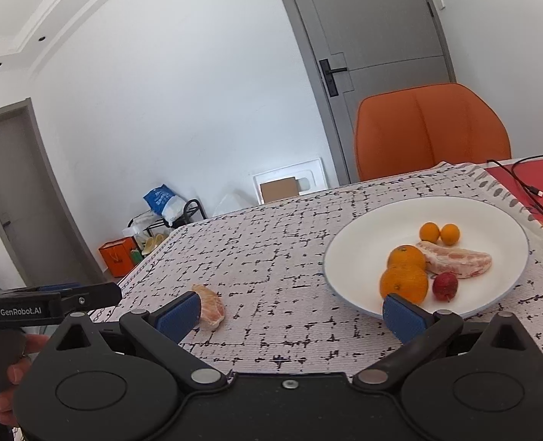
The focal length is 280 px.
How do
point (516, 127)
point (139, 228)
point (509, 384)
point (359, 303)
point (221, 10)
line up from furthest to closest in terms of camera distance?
1. point (139, 228)
2. point (221, 10)
3. point (516, 127)
4. point (359, 303)
5. point (509, 384)

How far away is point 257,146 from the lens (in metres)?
1.80

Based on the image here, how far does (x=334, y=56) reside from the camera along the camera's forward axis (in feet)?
4.71

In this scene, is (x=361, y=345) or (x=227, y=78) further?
(x=227, y=78)

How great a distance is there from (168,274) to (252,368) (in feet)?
0.93

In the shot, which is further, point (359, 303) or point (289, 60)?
point (289, 60)

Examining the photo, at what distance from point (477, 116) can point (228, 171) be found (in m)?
1.57

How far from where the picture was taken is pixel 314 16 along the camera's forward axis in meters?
1.35

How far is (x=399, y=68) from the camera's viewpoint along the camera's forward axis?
136.9 cm

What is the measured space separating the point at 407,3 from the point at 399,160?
1291mm

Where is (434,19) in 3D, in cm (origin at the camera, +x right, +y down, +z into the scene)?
(93.1, -120.3, 115.4)

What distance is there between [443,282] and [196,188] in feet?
6.49

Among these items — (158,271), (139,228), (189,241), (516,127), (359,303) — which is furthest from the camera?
(139,228)

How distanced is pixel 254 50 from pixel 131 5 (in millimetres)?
1132

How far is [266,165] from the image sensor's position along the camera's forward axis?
1.84 metres

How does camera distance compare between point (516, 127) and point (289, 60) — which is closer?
point (516, 127)

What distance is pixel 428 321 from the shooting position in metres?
0.08

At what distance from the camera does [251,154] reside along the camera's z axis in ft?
5.99

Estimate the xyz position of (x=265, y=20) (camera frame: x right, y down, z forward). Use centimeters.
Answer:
(-5.7, -122.1, 142.3)

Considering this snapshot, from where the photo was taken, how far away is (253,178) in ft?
6.20

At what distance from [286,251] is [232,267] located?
7.8 cm

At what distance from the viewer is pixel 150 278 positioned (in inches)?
18.31

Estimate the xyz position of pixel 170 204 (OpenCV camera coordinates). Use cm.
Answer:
(-72.3, -11.8, 194.4)
